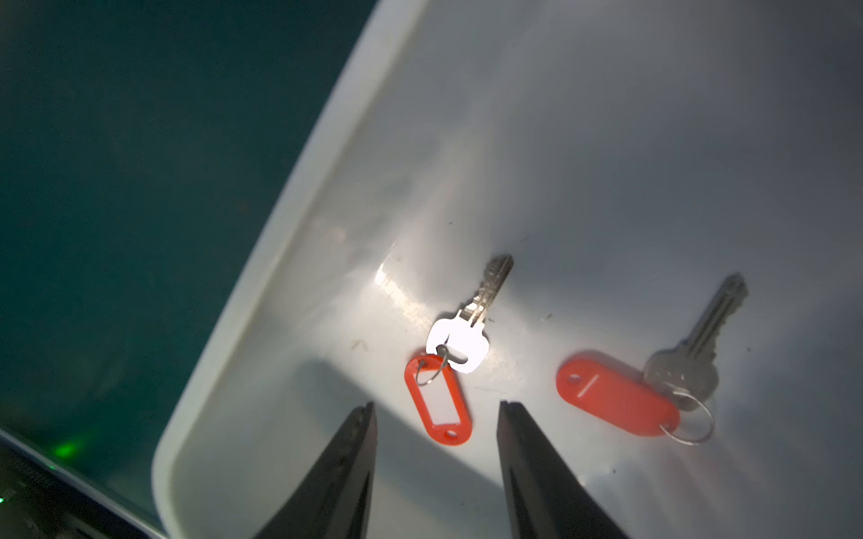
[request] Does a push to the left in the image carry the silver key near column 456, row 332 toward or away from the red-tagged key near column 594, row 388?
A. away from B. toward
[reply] A.
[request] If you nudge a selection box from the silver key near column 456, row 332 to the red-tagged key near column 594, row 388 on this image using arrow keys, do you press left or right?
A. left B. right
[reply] B.
